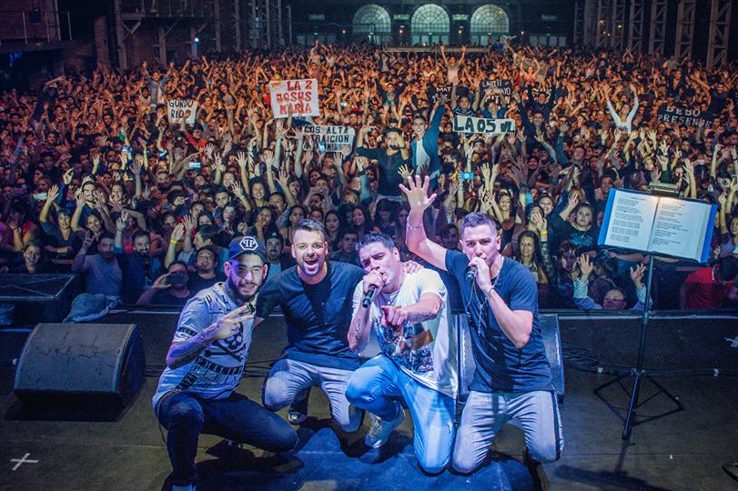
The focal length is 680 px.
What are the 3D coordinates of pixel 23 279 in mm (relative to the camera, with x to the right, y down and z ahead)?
(-3139, 310, 6194)

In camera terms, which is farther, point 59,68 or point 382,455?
point 59,68

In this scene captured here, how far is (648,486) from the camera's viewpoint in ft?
13.2

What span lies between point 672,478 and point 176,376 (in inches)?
118

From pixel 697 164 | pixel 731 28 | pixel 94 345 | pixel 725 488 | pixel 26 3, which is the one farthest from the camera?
pixel 731 28

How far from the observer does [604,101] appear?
13.7m

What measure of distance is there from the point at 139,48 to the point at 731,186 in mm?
25255

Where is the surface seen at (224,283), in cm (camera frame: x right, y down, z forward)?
(-88, 23, 414)

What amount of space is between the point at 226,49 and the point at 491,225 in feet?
111

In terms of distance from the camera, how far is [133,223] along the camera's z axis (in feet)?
23.6

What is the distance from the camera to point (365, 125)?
32.1 feet

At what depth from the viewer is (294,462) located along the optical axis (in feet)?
14.2

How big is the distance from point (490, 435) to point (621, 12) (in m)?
41.2

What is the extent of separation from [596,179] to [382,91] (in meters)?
8.46

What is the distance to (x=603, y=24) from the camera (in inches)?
1624

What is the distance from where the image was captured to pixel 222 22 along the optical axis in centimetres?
3436

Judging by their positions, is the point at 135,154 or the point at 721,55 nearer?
the point at 135,154

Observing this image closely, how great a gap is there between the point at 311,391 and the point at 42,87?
50.5ft

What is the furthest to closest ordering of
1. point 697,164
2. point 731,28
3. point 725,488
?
point 731,28, point 697,164, point 725,488

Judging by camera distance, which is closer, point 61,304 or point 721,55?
point 61,304

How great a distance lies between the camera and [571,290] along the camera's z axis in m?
6.43

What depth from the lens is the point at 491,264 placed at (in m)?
4.07

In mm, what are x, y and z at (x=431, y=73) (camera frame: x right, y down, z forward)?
(1811, -4975, 19655)
